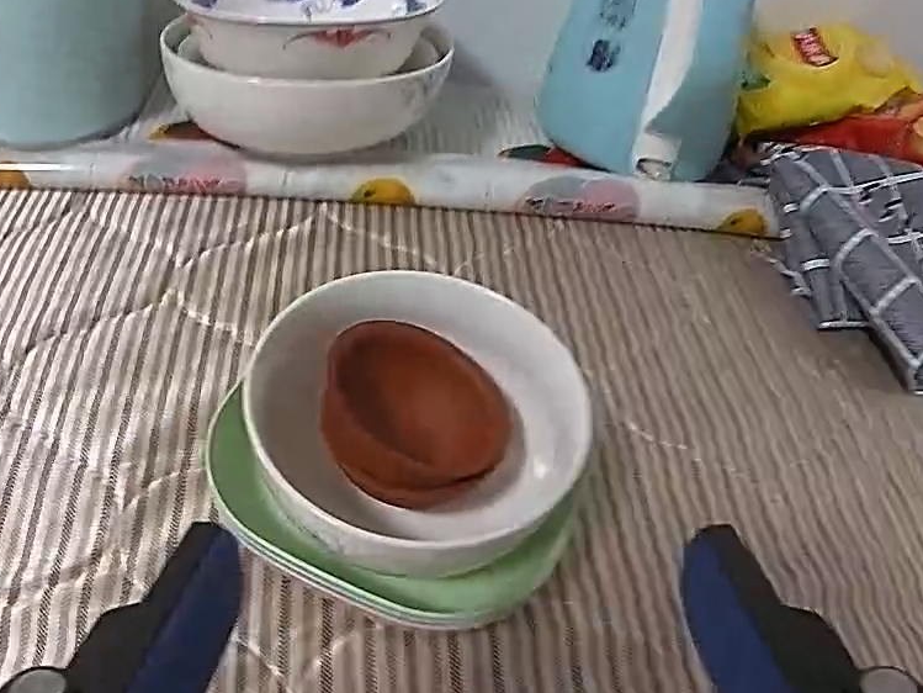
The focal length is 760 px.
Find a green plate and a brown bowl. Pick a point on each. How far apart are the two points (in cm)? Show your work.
Green plate: pixel (477, 598), depth ≈ 24.9 cm
Brown bowl: pixel (415, 426), depth ≈ 28.2 cm
Gap in the image plane ≈ 6.1 cm
Depth gap = 28.2 - 24.9 = 3.3 cm
Total distance = sqrt(gap in the image plane^2 + depth gap^2) = sqrt(6.1^2 + 3.3^2) = 6.9 cm
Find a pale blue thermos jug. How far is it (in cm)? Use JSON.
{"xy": [53, 30], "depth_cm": 40.2}
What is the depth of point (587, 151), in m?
0.519
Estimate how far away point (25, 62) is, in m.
0.408
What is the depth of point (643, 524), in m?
0.326
